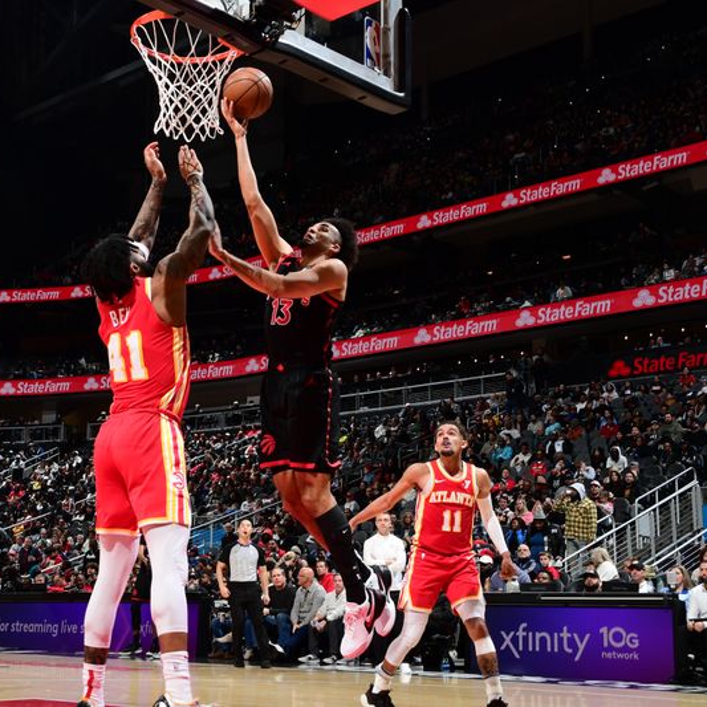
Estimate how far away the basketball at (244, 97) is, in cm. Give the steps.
Edge pixels: (247, 66), (247, 121)
Physical size ≈ 30.8 cm
Size in pixels = 121 − 66 = 55 px
Focal length ≈ 1060 px
Distance = focal length × physical size / size in pixels = 1060 × 30.8 / 55 = 593.6 cm
